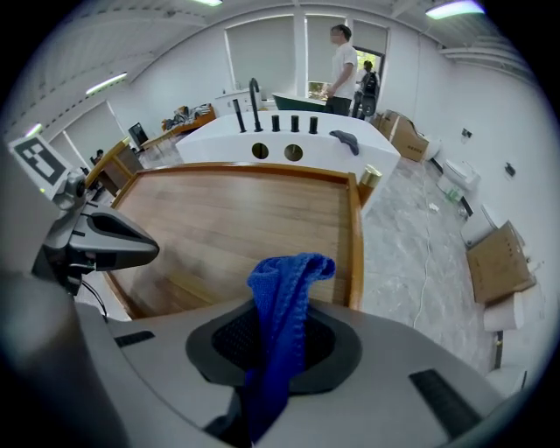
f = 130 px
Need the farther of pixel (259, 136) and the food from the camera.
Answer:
Not in view.
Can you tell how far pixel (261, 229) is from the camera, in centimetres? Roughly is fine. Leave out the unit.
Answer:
17
